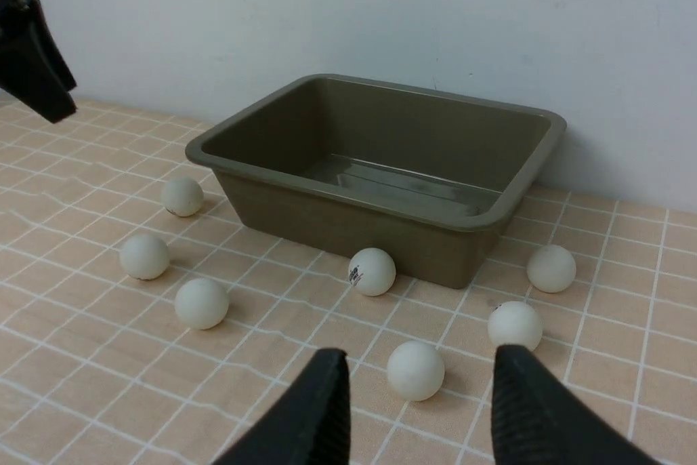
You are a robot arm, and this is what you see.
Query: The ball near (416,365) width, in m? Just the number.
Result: 0.039
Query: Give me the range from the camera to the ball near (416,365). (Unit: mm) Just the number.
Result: 413
